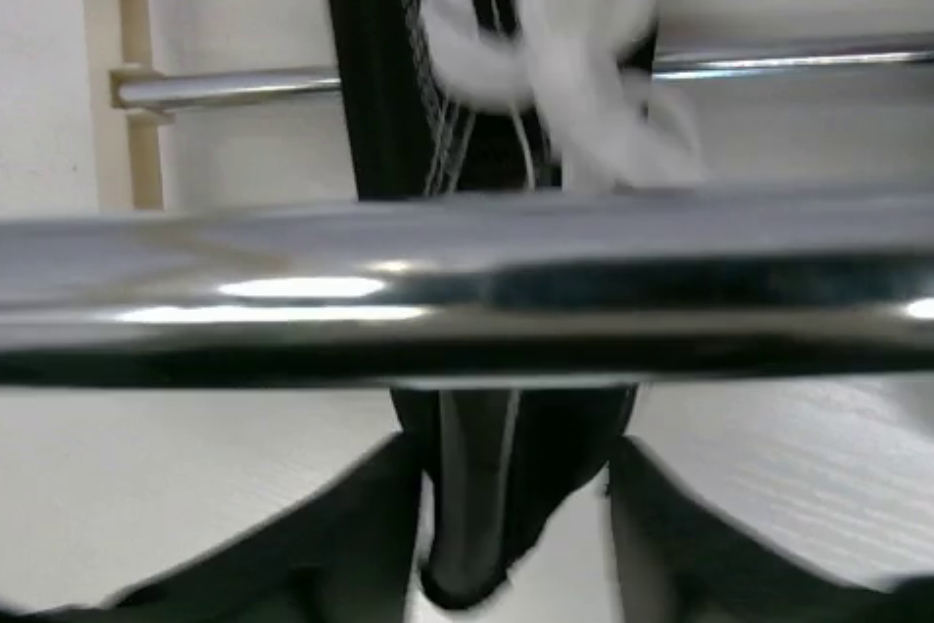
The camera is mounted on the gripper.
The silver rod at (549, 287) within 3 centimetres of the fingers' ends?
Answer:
No.
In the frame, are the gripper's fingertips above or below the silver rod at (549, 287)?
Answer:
Below.
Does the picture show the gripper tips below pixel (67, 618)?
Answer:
No.
